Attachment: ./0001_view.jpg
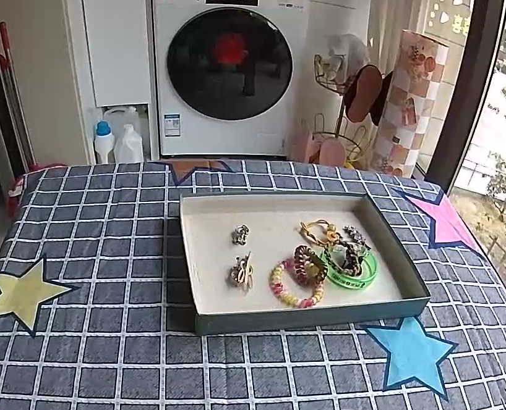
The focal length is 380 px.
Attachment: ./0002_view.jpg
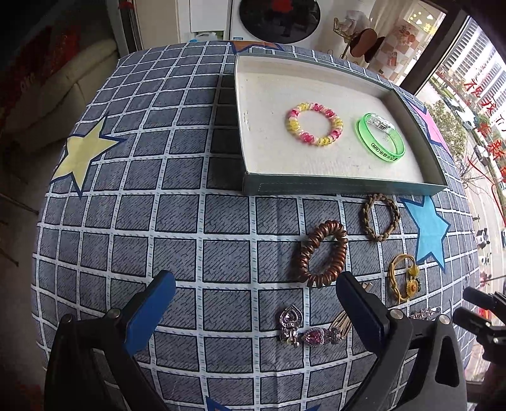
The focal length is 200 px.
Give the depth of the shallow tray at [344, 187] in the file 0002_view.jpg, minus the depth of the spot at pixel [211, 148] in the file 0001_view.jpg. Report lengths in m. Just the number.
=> -1.55
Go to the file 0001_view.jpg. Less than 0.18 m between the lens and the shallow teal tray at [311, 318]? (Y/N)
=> N
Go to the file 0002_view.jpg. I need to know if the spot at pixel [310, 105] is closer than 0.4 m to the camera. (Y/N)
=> Y
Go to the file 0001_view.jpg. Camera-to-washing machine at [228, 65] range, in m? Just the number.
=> 1.48
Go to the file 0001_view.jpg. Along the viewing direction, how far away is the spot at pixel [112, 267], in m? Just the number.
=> 0.44
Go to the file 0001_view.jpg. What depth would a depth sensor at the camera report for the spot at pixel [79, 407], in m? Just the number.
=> 0.29
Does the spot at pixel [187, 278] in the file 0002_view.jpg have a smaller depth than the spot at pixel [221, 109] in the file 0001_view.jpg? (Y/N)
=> Y
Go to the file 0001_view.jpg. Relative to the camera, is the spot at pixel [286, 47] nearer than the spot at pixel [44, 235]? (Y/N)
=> N
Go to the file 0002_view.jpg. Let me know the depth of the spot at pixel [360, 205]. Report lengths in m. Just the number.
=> 0.18
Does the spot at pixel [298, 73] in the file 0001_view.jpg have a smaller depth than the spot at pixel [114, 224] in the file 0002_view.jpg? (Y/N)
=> N
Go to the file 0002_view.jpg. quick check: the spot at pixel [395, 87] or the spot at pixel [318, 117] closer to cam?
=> spot at pixel [318, 117]
